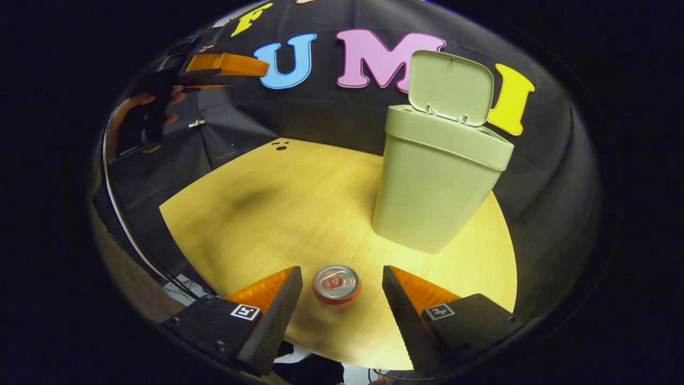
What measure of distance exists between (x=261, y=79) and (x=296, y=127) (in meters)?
0.34

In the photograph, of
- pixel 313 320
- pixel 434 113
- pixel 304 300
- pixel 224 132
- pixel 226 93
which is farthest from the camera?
pixel 224 132

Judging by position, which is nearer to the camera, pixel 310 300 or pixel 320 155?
pixel 310 300

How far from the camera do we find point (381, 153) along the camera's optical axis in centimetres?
67.6

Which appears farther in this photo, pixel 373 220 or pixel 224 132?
pixel 224 132

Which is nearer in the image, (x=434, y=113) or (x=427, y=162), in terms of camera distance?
(x=427, y=162)

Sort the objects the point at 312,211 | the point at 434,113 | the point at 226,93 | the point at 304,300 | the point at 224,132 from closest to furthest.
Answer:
the point at 304,300 → the point at 434,113 → the point at 312,211 → the point at 226,93 → the point at 224,132

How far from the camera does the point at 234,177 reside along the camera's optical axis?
0.55 meters

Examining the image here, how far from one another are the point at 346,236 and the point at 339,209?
9.7 cm

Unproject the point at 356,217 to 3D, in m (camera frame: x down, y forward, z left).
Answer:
(0.057, 0.413, -0.033)

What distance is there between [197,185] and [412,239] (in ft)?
2.59

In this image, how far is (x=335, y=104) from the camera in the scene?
1.828 feet

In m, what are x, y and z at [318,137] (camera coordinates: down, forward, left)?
(-0.314, 0.743, 0.114)

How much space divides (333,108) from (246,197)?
0.48 m

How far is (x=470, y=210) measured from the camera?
8.54 inches

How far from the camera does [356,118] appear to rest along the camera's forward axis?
1.916 feet

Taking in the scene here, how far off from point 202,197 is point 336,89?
0.65 meters

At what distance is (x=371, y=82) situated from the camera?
42.8 centimetres

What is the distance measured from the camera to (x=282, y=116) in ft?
2.26

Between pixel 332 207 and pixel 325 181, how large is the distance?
13.2 cm

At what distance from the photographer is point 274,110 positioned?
667mm

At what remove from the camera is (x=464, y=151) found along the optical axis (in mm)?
174

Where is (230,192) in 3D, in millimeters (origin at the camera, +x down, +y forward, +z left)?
(-17, 479, 375)
